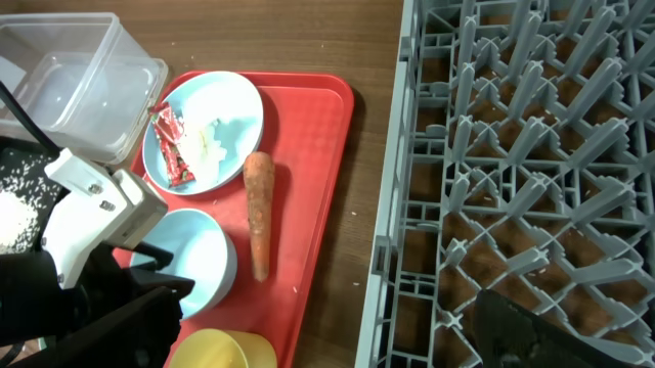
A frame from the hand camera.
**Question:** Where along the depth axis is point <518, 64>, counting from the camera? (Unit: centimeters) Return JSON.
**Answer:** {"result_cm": 33.7}

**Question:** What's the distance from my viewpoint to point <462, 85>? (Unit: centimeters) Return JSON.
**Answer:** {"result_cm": 30.5}

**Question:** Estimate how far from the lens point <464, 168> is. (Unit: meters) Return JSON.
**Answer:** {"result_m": 0.334}

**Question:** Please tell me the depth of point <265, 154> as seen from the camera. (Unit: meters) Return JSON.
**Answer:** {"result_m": 0.385}

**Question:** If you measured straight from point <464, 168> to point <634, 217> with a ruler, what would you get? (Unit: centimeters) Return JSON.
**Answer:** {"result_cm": 14.1}

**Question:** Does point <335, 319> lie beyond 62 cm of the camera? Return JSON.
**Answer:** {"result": false}

